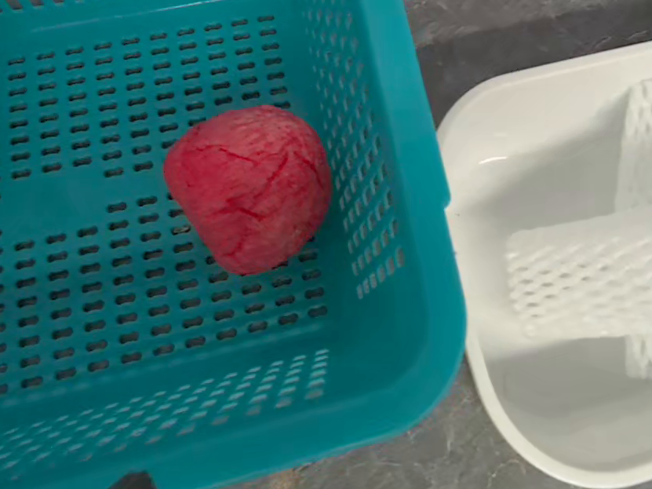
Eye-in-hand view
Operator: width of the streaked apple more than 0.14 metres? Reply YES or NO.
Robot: NO
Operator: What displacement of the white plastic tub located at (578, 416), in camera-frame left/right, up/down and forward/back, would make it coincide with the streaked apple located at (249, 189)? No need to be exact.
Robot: left by 0.15 metres, up by 0.10 metres, back by 0.05 metres
